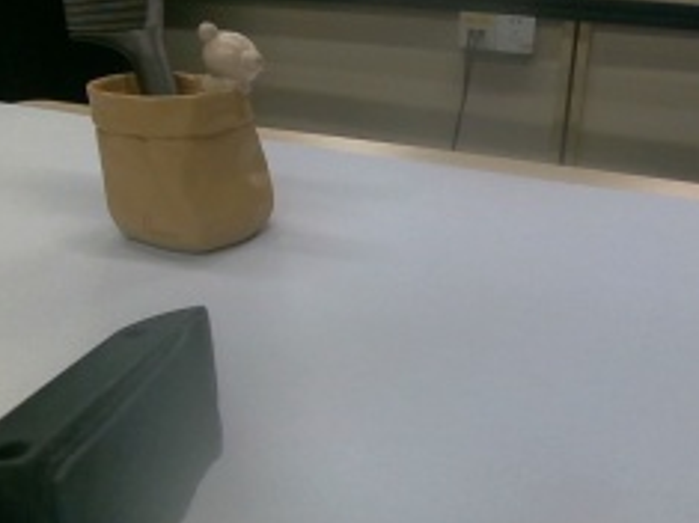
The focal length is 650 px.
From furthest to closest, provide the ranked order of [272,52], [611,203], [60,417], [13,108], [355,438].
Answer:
[272,52] → [13,108] → [611,203] → [355,438] → [60,417]

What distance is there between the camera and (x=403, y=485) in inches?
7.61

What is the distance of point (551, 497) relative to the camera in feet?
0.602

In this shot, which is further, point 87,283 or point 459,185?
point 459,185

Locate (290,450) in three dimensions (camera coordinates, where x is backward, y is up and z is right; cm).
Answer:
(-21.1, -6.1, -1.8)

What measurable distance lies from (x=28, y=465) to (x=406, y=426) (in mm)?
170

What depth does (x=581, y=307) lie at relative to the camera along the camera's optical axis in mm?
278

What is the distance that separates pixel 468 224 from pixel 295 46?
1414 mm

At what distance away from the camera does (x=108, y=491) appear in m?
0.067

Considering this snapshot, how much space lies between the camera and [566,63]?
1.404 m

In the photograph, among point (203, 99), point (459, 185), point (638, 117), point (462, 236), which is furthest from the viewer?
point (638, 117)

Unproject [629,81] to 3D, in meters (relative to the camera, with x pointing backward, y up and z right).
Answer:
(-1.353, 0.397, 0.612)

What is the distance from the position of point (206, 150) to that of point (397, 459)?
7.41 inches

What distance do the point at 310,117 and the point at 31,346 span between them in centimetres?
151.6

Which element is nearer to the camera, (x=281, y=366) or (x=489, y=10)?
(x=281, y=366)

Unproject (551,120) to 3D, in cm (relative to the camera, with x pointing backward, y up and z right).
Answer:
(-147.1, 33.2, 47.3)

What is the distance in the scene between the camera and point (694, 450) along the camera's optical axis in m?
0.195

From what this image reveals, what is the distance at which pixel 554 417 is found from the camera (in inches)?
8.47

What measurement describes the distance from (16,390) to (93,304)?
62mm

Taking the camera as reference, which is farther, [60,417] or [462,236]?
[462,236]

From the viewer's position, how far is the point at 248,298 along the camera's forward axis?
30.2cm

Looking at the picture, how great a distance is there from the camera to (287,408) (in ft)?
0.758

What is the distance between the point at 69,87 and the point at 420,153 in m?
1.004
